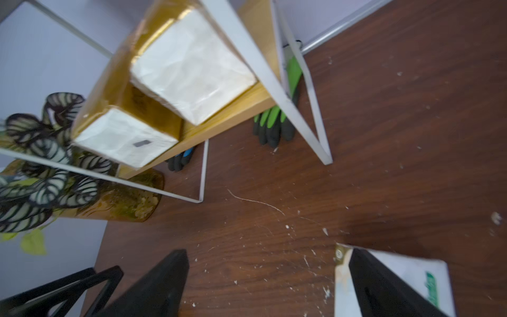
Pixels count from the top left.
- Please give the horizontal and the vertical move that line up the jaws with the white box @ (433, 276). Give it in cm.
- right: 14.0cm, down: 5.8cm
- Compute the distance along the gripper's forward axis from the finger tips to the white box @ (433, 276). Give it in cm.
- 2.8cm
